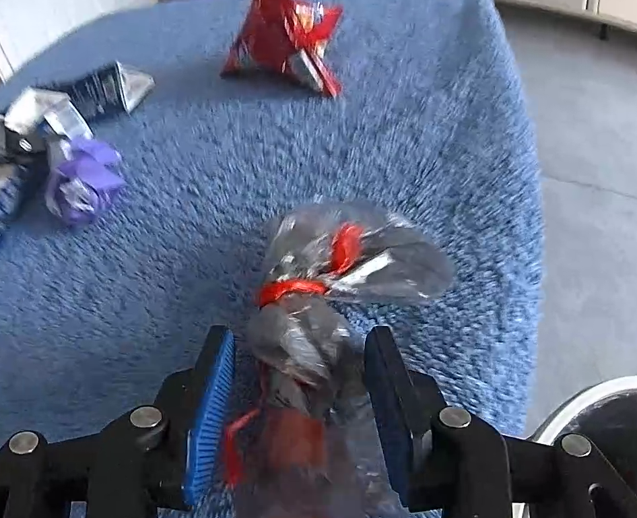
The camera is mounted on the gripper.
Query: I want to know how far pixel (x=512, y=304) is from the camera.
Result: 12.9 cm
Query: Is distance camera to pixel (x=634, y=137) smaller than 40 cm? Write 1 for yes and 0 for no.
Result: 0
Query: Quick one: depth of pixel (x=436, y=297)?
Result: 13.0 cm
Query: For the log: distance between pixel (x=527, y=403) and pixel (x=148, y=307)?
Result: 13.9 cm
Query: Find the depth of pixel (x=211, y=231).
Result: 17.1 cm
Query: What is the distance between the camera and pixel (x=148, y=307)?
Result: 15.2 cm
Query: I'd like the distance from the camera to pixel (x=215, y=421).
Result: 8.7 cm
Query: Along the viewing direction, how far away is pixel (x=527, y=403)?
Result: 11.3 cm
